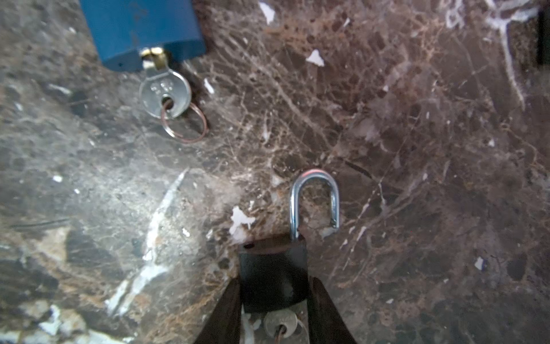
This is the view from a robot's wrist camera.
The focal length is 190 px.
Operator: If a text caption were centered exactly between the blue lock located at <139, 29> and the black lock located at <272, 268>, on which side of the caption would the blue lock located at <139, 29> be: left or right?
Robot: left
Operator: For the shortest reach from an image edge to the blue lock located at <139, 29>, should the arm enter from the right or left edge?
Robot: left
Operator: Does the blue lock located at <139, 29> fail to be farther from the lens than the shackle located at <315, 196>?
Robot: yes
